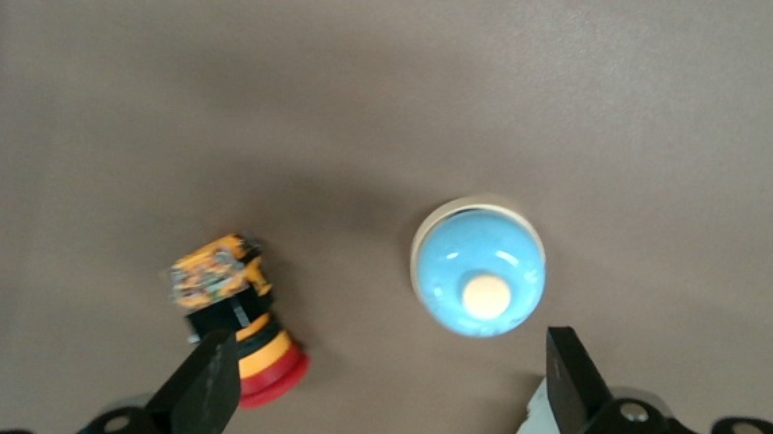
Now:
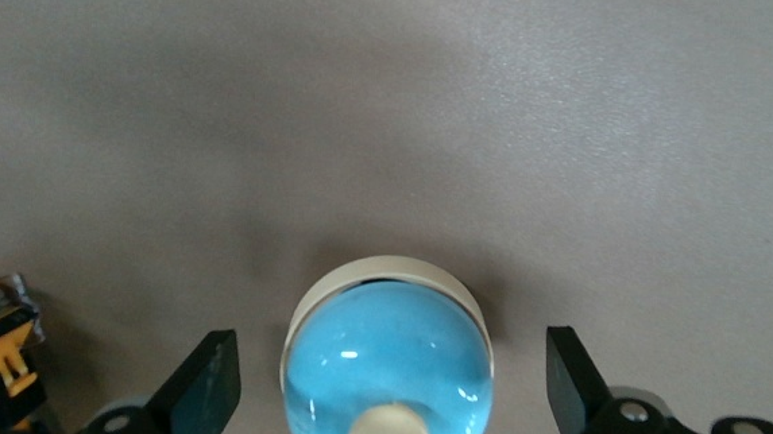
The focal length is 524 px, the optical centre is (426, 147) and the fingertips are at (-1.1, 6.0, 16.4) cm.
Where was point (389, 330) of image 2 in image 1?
[477, 237]
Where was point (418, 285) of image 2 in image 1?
[490, 211]
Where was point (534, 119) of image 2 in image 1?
[555, 100]
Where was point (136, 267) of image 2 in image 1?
[315, 218]
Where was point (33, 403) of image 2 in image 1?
[268, 302]
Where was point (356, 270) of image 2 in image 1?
[451, 206]
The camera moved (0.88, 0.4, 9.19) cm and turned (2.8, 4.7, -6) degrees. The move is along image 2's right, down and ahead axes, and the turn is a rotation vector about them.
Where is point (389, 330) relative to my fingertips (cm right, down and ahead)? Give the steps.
Same point in image 1: (477, 237)
Lens distortion: small
With the camera's turn undone = (477, 237) rotated by (-2.8, -4.7, 6) degrees = (423, 266)
Disparity in y = 266 - 330 = -64 px
Pixels from centre = 266 - 147 = 119 px
Depth = (focal length * move down - pixels from centre * move ahead) / disparity = (524 * 0.4 - 119 * 9.19) / (-64) = (209.6 - 1093.61) / (-64) = -884.01 / (-64) = 13.8 cm
Right of the camera = (x - centre x) * depth / focal length = (389 - 426) * 13.8 / 524 = -1.0 cm
Down from the camera = (y - centre y) * depth / focal length = (330 - 147) * 13.8 / 524 = 4.8 cm
From the fingertips = (right, down, depth) - fingertips = (-1.0, 4.8, 13.8) - (-1.1, 6.0, 16.4) = (0.1, -1.2, -2.6) cm
Between the fingers? maybe
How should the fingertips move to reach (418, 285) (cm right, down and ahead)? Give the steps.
Same point in image 1: (490, 211)
Lens distortion: small
With the camera's turn undone = (490, 211) rotated by (-2.8, -4.7, 6) degrees = (439, 241)
Disparity in y = 241 - 285 = -44 px
Pixels from centre = 241 - 147 = 94 px
Depth = (focal length * move down - pixels from centre * move ahead) / disparity = (524 * 0.4 - 94 * 9.19) / (-44) = (209.6 - 863.86) / (-44) = -654.26 / (-44) = 14.9 cm
Right of the camera = (x - centre x) * depth / focal length = (418 - 426) * 14.9 / 524 = -0.2 cm
Down from the camera = (y - centre y) * depth / focal length = (285 - 147) * 14.9 / 524 = 3.9 cm
From the fingertips = (right, down, depth) - fingertips = (-0.2, 3.9, 14.9) - (-1.1, 6.0, 16.4) = (0.9, -2.1, -1.5) cm
Between the fingers? no
